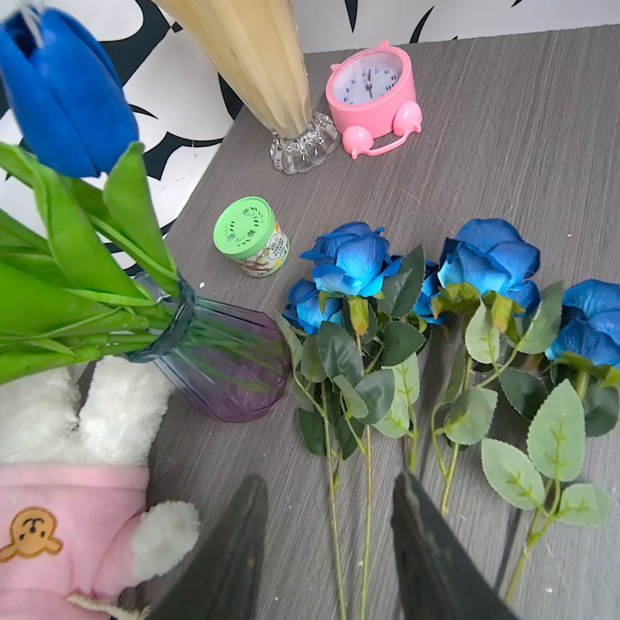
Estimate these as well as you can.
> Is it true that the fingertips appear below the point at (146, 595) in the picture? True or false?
False.
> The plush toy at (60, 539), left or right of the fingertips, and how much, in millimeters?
Left 192 millimeters.
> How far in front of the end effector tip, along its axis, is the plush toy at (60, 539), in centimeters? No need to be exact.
9 centimeters.
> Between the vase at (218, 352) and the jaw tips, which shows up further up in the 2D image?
The vase at (218, 352).
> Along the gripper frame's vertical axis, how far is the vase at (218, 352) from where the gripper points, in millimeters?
Down 53 millimeters.
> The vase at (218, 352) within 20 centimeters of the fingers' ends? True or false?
True.
